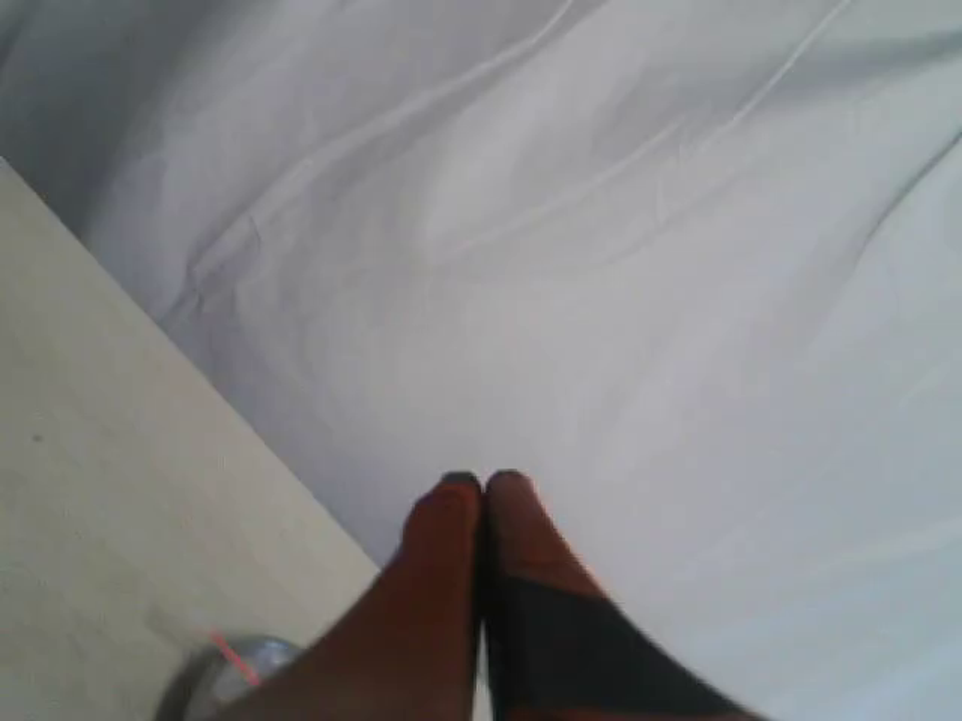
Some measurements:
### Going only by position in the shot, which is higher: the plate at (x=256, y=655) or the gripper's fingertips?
the gripper's fingertips

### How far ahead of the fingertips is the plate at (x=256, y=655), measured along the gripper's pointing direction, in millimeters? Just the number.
287

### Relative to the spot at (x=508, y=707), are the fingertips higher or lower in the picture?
higher

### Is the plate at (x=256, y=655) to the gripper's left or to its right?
left

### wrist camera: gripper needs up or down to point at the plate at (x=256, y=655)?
down

